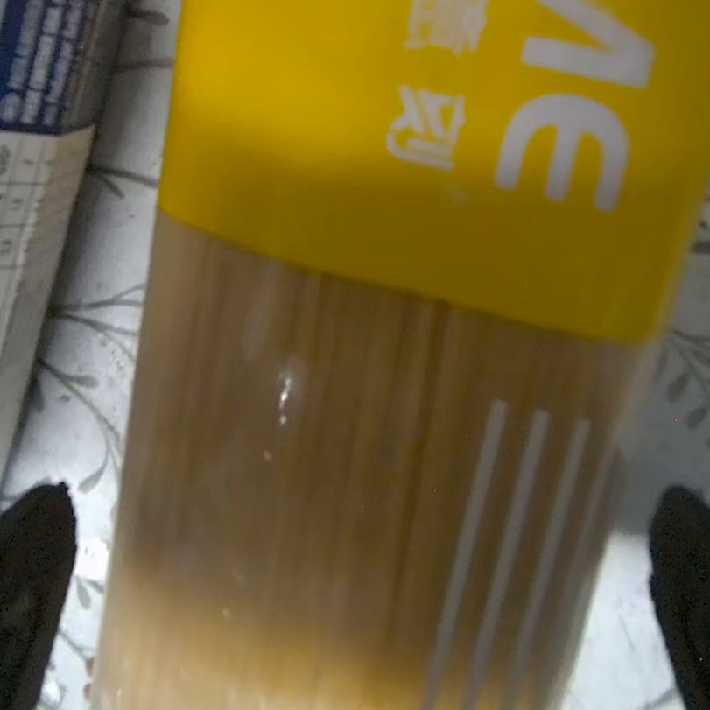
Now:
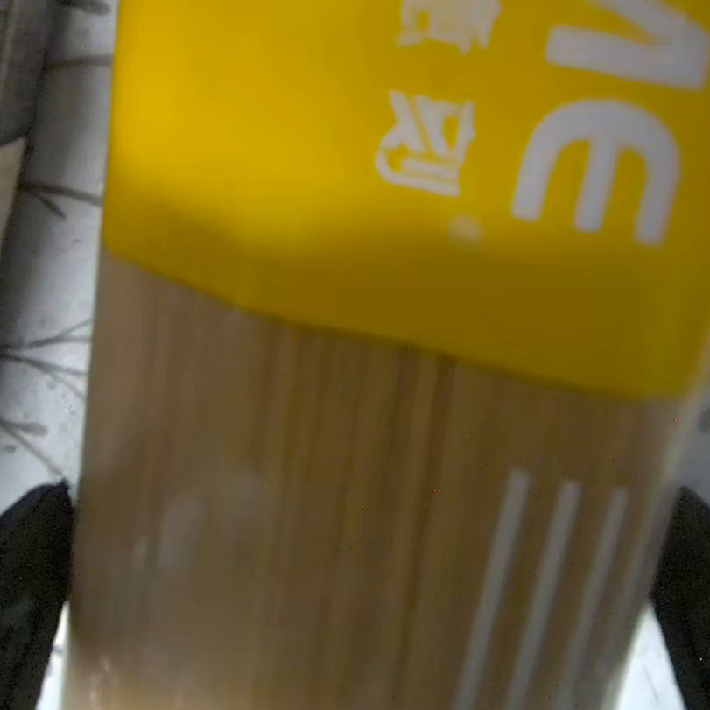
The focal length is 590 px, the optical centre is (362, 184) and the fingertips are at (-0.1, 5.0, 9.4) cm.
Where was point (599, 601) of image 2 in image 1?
[565, 519]
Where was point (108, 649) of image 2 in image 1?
[152, 559]
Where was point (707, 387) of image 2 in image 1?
[671, 352]
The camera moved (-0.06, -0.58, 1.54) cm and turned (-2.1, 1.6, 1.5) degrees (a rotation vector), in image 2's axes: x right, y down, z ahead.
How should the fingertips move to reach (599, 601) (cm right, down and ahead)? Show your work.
Match in image 1: (565, 519)
Lens distortion: small
With the camera's turn undone = (565, 519) rotated by (2.1, -1.6, -1.5) degrees = (551, 483)
Disparity in y = 483 - 601 = -118 px
Pixels from centre = 483 - 184 = 299 px
Depth = (focal length * move down - pixels from centre * move ahead) / disparity = (590 * (-0.58) - 299 * 1.54) / (-118) = (-342.2 - 460.46) / (-118) = -802.66 / (-118) = 6.8 cm
Right of the camera: about 2.7 cm
Down from the camera: about 4.5 cm
From the fingertips = (right, down, depth) - fingertips = (2.7, 4.5, 6.8) - (-0.1, 5.0, 9.4) = (2.8, -0.5, -2.6) cm
Between the fingers? maybe
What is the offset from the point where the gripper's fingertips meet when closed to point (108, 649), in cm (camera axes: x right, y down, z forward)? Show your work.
Match in image 1: (152, 559)
Lens distortion: small
With the camera's turn undone = (152, 559) rotated by (2.1, -1.6, -1.5) degrees = (148, 538)
Disparity in y = 538 - 649 = -111 px
Pixels from centre = 538 - 184 = 354 px
Depth = (focal length * move down - pixels from centre * move ahead) / disparity = (590 * (-0.58) - 354 * 1.54) / (-111) = (-342.2 - 545.16) / (-111) = -887.36 / (-111) = 8.0 cm
Right of the camera: about -3.4 cm
Down from the camera: about 5.9 cm
From the fingertips = (right, down, depth) - fingertips = (-3.4, 5.9, 8.0) - (-0.1, 5.0, 9.4) = (-3.3, 0.9, -1.4) cm
Between the fingers? maybe
